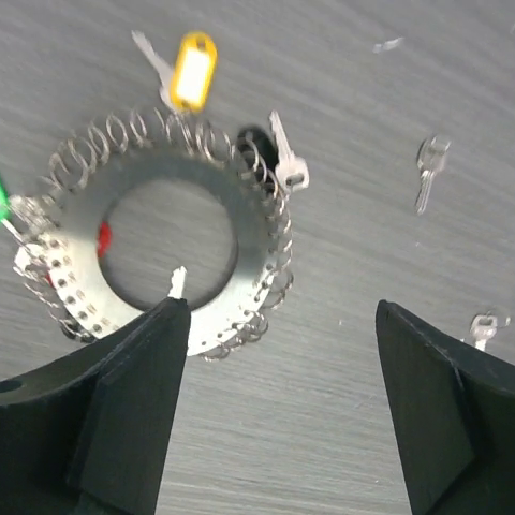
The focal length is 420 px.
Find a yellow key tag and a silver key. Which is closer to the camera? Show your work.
Yellow key tag: pixel (196, 61), depth ~ 25.4 cm
Silver key: pixel (435, 147), depth ~ 31.7 cm
Compare the depths: 25.4 < 31.7
Answer: yellow key tag
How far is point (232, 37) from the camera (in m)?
0.26
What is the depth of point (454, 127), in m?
0.32
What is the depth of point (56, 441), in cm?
6.6
